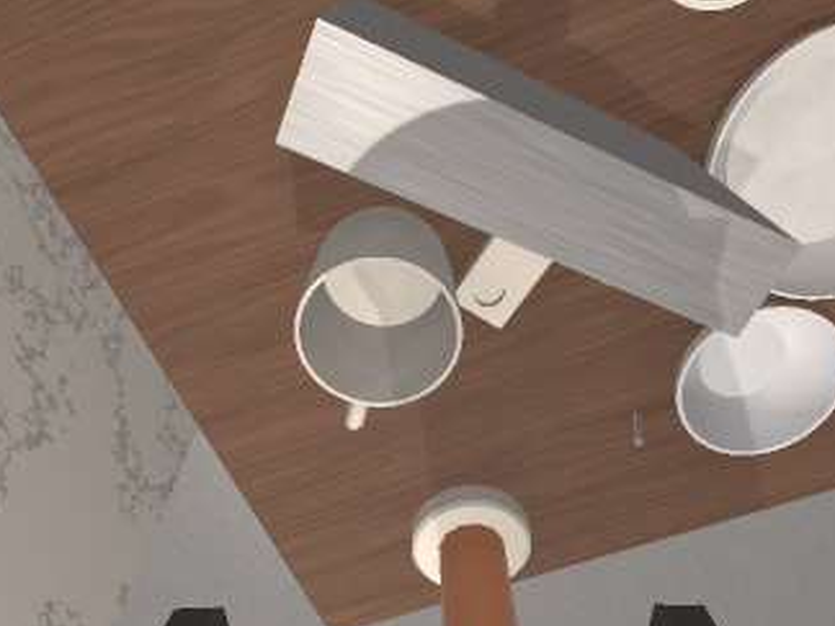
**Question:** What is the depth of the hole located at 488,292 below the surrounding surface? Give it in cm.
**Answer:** roughly 0.6 cm

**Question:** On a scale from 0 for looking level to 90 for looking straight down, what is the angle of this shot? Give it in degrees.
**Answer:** roughly 65 deg

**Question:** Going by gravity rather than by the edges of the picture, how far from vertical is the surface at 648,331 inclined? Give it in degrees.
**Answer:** roughly 90 deg

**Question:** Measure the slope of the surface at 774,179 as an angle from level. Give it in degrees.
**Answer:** roughly 0 deg

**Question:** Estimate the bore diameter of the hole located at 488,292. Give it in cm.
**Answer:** roughly 2.0 cm

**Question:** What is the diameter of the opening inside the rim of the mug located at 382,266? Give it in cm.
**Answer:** roughly 8.2 cm

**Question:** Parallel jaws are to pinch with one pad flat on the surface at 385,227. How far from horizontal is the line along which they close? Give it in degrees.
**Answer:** roughly 2 deg

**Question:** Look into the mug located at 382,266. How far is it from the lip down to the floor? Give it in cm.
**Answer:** roughly 8.9 cm

